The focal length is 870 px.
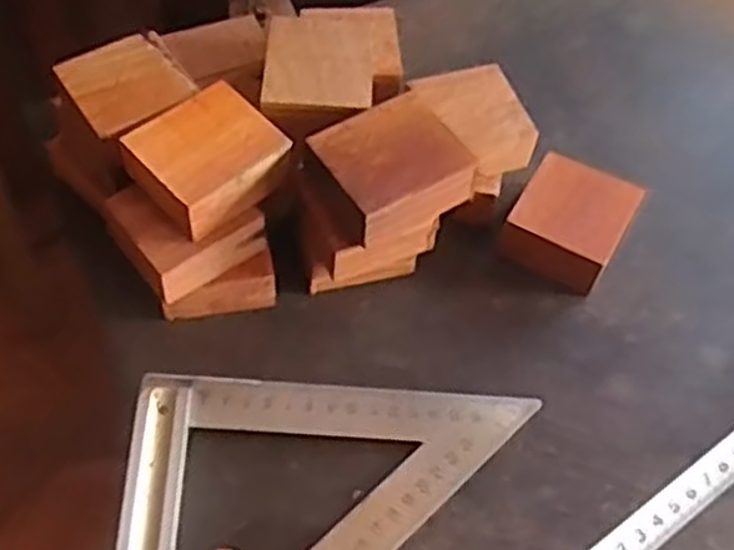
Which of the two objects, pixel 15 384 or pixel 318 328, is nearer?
pixel 318 328

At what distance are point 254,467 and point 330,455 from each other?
1.44 inches

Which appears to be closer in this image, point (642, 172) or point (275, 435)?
point (275, 435)

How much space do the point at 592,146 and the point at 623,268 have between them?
8.7 centimetres

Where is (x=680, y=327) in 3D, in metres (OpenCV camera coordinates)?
(0.162, 0.027, 0.466)

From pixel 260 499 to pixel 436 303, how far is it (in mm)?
141

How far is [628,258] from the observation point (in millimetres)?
488

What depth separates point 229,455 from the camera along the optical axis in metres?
0.41

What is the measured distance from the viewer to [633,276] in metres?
0.48

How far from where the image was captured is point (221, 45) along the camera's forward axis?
52.6cm

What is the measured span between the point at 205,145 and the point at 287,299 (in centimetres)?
10.0

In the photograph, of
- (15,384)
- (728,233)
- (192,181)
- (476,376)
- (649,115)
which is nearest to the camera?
(192,181)

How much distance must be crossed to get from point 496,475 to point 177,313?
176 millimetres

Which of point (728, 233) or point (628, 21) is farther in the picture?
point (628, 21)

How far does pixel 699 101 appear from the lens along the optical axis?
1.827ft

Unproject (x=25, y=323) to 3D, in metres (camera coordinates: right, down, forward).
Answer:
(-0.537, 0.077, 1.338)

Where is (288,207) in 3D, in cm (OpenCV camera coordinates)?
(-4.2, -3.6, 46.9)

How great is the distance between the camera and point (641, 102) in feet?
1.83

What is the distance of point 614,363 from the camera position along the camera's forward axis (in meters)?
0.46

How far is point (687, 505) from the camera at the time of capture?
0.36 metres

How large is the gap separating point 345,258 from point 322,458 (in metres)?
0.10

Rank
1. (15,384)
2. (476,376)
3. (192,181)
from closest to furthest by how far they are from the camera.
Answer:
(192,181) < (476,376) < (15,384)

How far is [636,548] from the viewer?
350 millimetres
